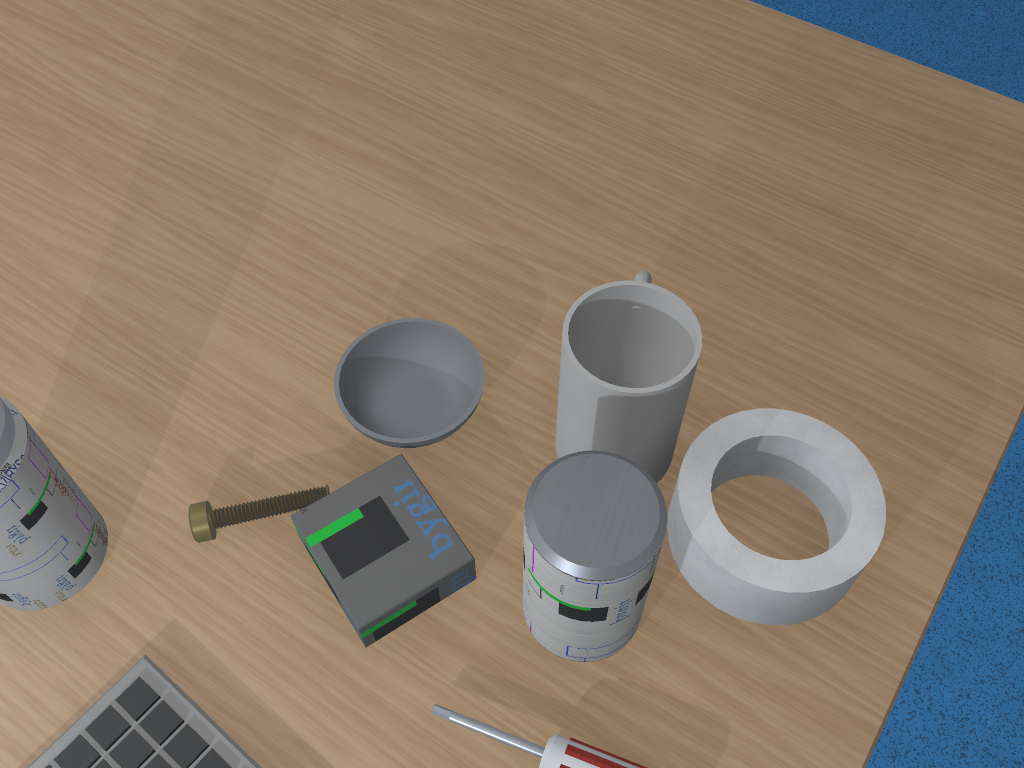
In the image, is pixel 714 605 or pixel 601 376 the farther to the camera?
pixel 601 376

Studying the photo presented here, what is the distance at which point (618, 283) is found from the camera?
537mm

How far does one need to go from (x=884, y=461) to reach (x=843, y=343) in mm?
89

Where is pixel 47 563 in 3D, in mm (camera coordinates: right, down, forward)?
(-243, 94, 520)

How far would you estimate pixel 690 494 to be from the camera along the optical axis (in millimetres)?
541

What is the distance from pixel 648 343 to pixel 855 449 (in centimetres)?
13.0

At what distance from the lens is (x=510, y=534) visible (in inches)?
22.85

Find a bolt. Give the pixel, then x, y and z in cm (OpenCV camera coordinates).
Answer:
(246,512), at (-15.3, 7.4, 57.2)

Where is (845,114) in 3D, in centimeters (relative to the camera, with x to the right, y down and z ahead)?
(26.1, -21.1, 77.7)

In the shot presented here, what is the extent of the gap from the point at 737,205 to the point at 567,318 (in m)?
0.259

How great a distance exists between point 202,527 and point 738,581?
0.976 ft

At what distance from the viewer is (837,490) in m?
0.558

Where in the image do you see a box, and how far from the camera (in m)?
(384,549), 0.543 m

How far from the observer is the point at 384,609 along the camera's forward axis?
1.720ft

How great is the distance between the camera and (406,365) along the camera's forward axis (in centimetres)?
64.0

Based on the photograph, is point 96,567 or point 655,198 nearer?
point 96,567

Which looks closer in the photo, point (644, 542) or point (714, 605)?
point (644, 542)

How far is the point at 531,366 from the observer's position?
0.646m

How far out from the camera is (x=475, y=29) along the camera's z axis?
32.93 inches
